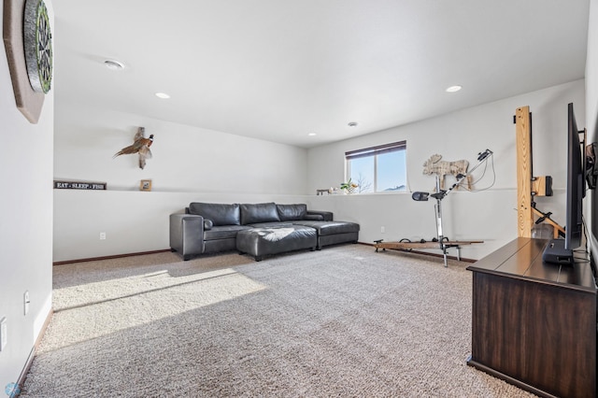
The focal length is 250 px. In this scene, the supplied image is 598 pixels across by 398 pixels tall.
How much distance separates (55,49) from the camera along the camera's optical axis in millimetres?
2422

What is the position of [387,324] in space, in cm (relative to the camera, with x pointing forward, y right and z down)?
(179, 63, 89)

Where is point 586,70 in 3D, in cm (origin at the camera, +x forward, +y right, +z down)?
(264, 302, -135)

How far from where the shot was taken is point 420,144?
176 inches

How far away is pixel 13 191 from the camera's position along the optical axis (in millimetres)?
1123

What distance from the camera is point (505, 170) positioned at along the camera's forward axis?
355 cm

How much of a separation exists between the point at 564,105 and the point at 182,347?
475 centimetres

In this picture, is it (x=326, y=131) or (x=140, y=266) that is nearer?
(x=140, y=266)

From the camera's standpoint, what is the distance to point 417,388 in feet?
3.87

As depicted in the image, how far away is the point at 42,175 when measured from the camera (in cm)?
165

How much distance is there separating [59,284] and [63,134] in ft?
7.71

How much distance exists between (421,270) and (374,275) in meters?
0.72

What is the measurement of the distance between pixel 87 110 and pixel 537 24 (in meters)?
5.49

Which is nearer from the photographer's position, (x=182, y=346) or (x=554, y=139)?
(x=182, y=346)

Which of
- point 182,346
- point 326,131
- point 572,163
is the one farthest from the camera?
point 326,131

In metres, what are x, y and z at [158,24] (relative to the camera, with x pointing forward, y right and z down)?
(2.06, -1.15, -1.43)

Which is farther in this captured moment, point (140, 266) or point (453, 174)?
point (453, 174)

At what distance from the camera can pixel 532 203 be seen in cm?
300

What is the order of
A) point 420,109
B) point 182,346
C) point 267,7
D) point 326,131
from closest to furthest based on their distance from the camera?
1. point 182,346
2. point 267,7
3. point 420,109
4. point 326,131

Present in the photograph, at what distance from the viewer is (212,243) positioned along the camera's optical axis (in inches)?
155

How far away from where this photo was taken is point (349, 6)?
1.85 metres

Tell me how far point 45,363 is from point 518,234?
175 inches

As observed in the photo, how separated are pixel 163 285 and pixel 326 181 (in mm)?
4414
